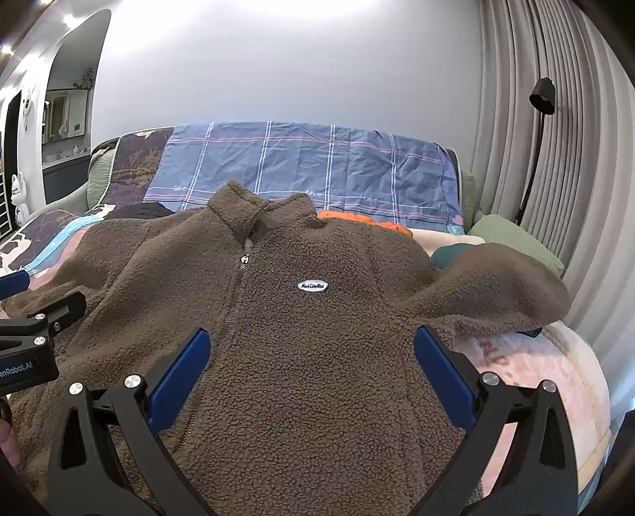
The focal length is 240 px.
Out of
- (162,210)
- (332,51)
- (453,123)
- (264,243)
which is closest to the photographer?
(264,243)

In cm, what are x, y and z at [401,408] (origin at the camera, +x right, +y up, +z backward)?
(8.0, -13.9, -18.5)

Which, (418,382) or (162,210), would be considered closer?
(418,382)

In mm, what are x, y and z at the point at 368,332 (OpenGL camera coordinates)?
(61, -85, -269)

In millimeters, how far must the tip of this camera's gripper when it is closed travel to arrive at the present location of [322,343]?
146

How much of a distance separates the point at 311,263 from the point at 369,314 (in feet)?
0.377

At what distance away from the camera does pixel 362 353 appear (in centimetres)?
24.8

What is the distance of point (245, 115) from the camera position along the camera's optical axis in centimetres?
110.0

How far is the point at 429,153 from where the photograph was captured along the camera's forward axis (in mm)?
1071

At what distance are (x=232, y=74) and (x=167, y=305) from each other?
1317 mm

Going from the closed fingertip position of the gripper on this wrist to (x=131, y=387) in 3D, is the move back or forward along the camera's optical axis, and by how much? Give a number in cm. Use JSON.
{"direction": "back", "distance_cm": 7.5}

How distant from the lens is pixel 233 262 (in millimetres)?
359

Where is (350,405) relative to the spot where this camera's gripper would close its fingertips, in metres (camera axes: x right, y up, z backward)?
(0.032, -0.099, -0.066)

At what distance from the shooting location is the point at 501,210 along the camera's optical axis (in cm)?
102.2

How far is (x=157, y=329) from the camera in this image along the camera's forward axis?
24.9 centimetres

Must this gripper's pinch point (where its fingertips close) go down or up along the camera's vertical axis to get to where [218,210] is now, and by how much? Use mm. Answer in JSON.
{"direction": "up", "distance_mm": 121}

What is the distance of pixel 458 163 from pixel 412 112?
0.381m

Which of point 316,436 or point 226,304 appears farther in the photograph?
point 226,304

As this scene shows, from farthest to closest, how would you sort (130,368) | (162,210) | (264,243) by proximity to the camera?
1. (162,210)
2. (264,243)
3. (130,368)

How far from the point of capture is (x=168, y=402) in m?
0.063

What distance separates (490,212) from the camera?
1.151 metres

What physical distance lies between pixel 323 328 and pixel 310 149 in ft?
3.189

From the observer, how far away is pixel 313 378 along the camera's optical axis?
8.82 inches

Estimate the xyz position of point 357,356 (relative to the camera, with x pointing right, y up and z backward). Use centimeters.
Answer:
(4.6, -10.5, -24.4)

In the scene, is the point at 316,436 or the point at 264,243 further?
the point at 264,243

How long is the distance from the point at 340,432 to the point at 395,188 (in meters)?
1.052

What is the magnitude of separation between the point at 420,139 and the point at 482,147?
451 millimetres
